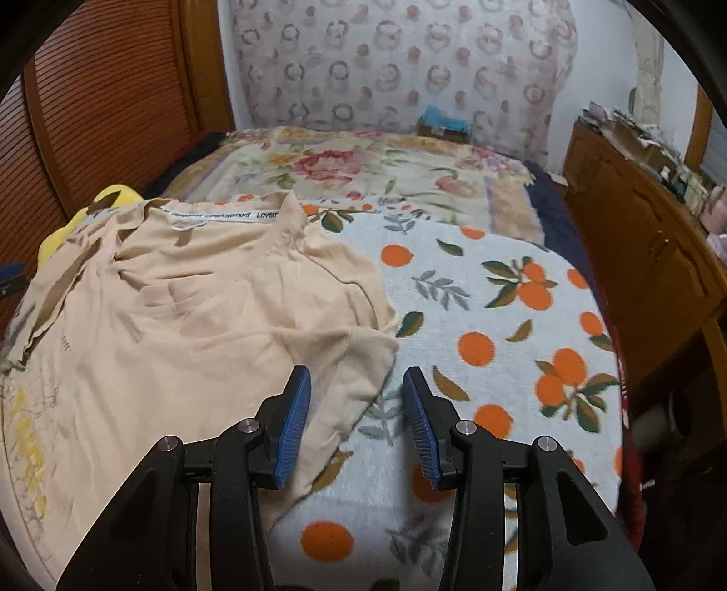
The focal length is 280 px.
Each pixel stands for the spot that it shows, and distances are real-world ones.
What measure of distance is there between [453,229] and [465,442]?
16.9 centimetres

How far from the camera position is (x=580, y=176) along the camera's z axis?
1.22 meters

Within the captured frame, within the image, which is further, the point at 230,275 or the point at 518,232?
the point at 518,232

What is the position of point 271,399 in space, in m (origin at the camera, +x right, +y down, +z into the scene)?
(-0.030, 0.036, 0.095)

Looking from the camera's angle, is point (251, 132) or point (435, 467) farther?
point (251, 132)

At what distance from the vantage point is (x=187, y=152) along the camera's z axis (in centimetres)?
92.7

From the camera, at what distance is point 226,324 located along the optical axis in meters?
0.15

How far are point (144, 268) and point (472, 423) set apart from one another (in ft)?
0.83

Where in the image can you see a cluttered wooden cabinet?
[645,255]

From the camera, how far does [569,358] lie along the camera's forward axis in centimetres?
12.9

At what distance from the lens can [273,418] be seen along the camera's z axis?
3.33 inches

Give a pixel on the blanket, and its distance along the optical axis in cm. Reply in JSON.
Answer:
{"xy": [500, 318], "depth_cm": 15.2}

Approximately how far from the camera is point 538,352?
0.14 metres

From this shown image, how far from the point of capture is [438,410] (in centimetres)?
8.8

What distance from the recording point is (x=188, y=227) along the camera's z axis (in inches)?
8.52

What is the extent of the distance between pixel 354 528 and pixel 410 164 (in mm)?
1027

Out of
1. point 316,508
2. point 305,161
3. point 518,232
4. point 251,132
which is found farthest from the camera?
point 251,132

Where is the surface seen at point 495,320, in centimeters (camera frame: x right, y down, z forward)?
(8.3, 1.1, 15.1)

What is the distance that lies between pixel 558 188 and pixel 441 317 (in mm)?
2005
